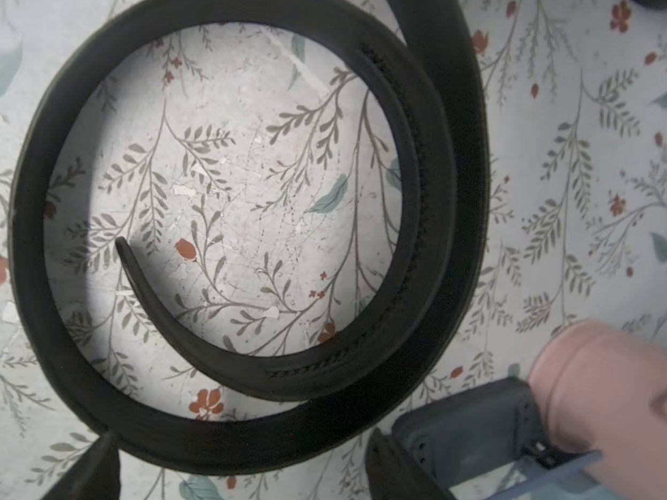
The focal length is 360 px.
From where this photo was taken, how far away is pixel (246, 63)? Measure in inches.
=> 6.3
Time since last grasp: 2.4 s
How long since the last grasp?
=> It has been 2.4 seconds since the last grasp.
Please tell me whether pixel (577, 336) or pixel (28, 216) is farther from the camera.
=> pixel (577, 336)
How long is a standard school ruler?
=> About 30 centimetres
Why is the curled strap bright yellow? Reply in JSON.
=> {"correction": "The curled strap is not bright yellow; it is black or very dark."}
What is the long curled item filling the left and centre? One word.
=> Belt
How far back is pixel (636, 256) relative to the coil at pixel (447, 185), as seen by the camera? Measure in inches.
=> 5.1
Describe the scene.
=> A dark strap, like a belt, lies curled in a loop on a light surface with a floral pattern. A pink rounded object and a dark grey plastic piece sit at the lower right. Dark, blurry gripper tips show along the bottom edge.
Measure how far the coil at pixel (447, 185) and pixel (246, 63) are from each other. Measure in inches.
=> 4.3
